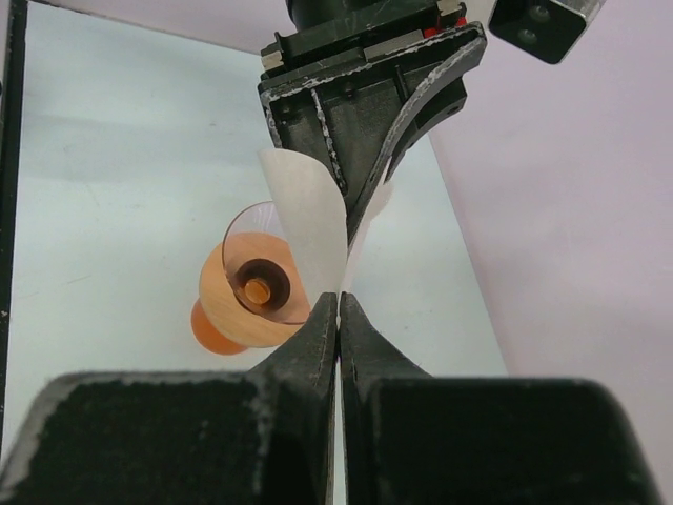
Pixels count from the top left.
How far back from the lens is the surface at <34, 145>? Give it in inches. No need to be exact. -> 20 inches
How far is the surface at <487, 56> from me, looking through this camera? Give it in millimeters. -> 768 millimeters
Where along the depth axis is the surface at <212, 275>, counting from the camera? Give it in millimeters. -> 384 millimeters
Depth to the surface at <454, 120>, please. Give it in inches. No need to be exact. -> 33 inches
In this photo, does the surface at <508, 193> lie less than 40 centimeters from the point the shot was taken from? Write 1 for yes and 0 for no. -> 0
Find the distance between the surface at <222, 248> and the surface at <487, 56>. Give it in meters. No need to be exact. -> 0.66 meters
